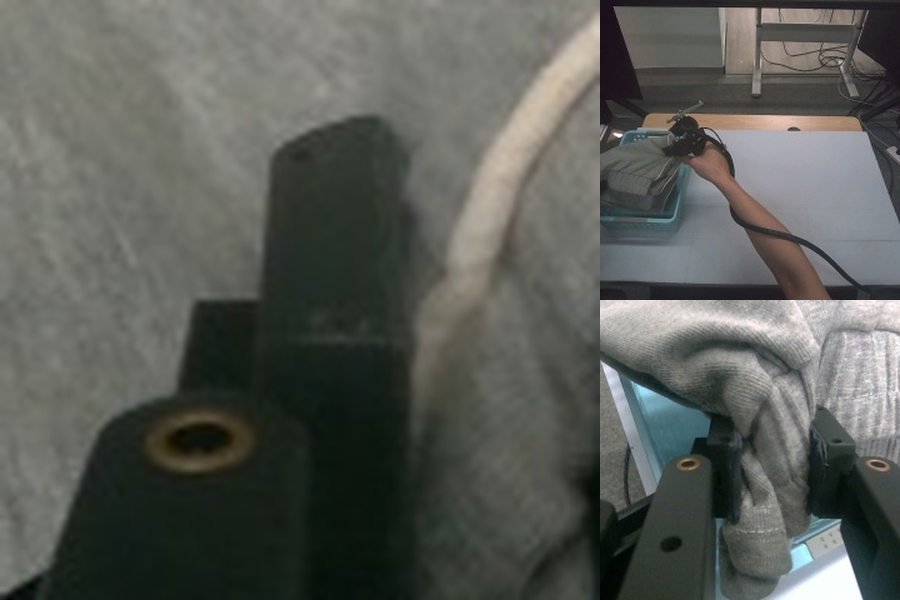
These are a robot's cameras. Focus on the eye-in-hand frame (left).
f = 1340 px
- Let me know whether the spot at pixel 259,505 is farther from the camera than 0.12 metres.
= No
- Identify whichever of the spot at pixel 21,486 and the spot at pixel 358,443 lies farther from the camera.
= spot at pixel 21,486
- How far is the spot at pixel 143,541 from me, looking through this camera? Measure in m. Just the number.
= 0.066
